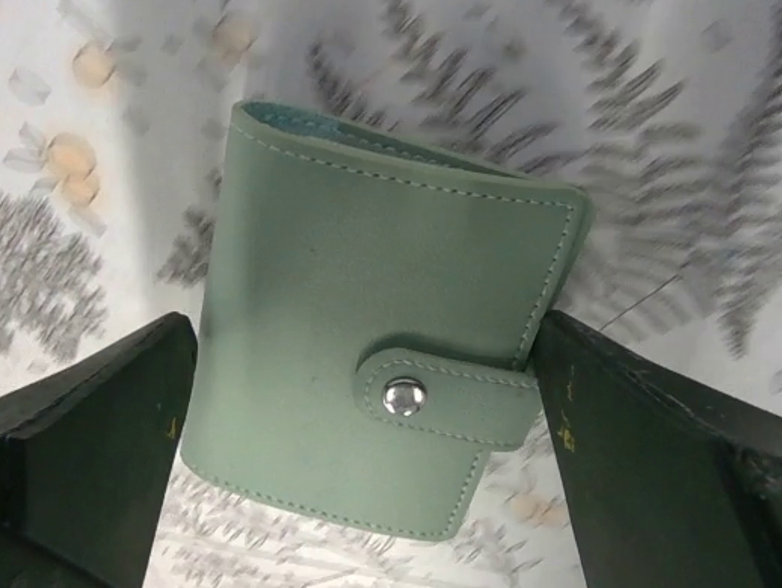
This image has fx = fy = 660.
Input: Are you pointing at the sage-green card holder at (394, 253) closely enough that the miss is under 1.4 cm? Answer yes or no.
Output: no
